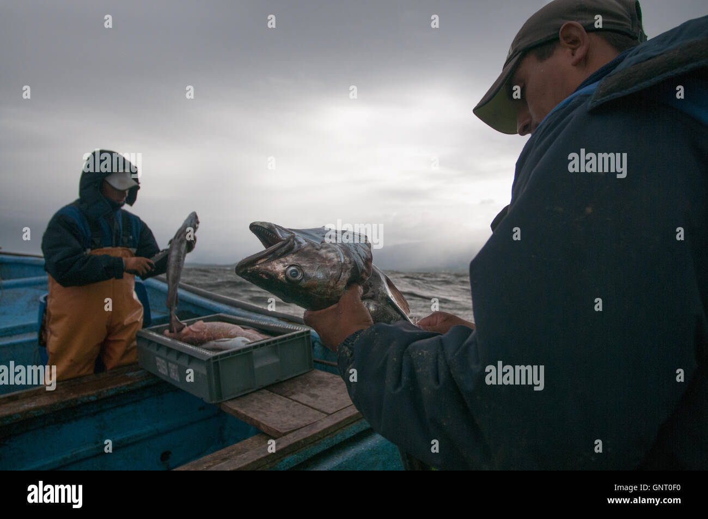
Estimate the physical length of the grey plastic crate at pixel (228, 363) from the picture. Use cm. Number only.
71
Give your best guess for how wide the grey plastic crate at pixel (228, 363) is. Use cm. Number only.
35
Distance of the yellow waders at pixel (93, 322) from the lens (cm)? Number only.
217
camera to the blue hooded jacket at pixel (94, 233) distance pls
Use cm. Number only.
224
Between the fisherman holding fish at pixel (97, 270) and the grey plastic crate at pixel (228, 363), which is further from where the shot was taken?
fisherman holding fish
